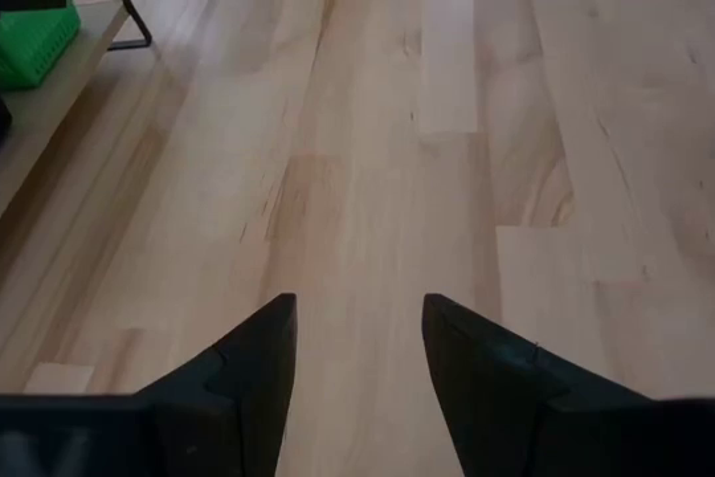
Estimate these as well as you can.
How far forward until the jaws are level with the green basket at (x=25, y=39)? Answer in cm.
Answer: about 25.9 centimetres
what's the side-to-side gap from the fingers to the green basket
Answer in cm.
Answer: left: 24.1 centimetres
